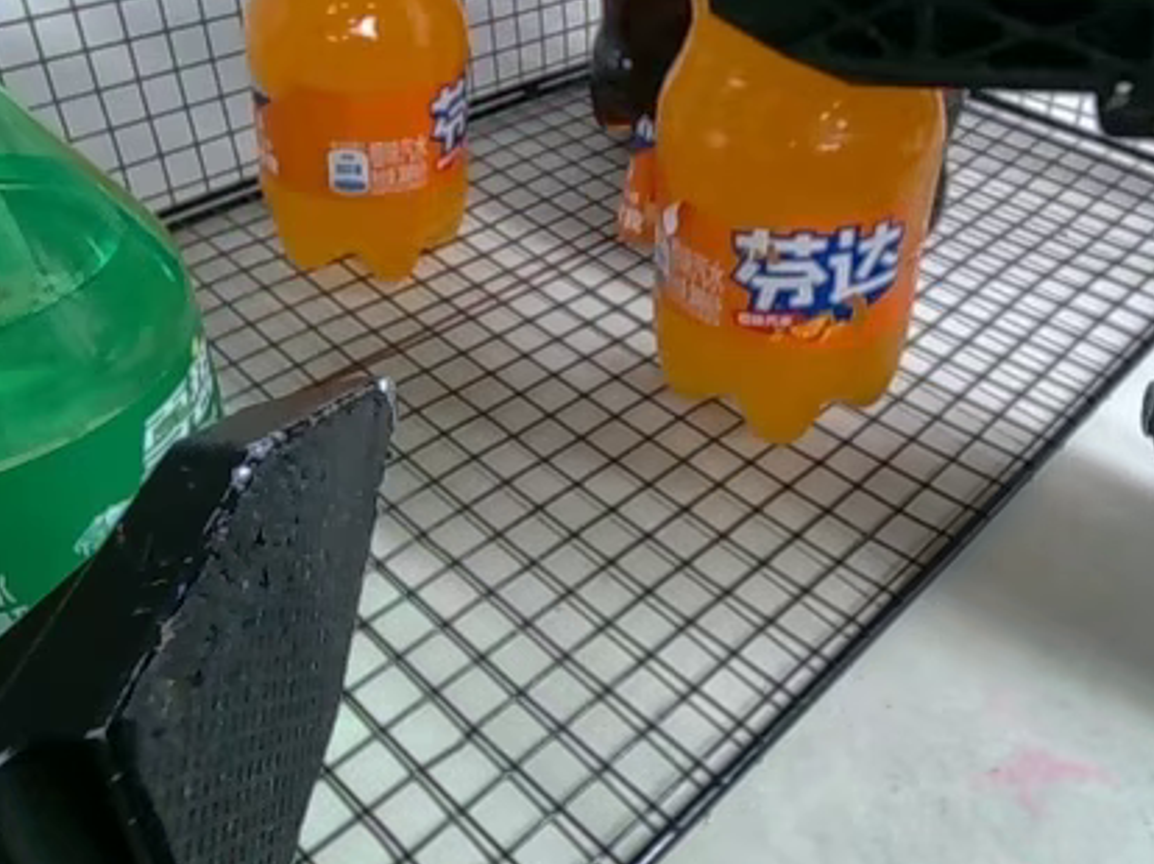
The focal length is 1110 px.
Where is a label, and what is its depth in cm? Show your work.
Position in the image: (324, 143)
Endpoints: (259, 147), (468, 133)
Size in the image = sqrt((468 - 259)^2 + (147 - 133)^2) = 209 px
Actual size ≈ 6.1 cm
Distance = focal length * actual size / size in the image = 1110 * 6.1 / 209 = 32.4 cm
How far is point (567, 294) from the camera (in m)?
0.348
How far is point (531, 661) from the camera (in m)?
0.235
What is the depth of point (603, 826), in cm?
20.5
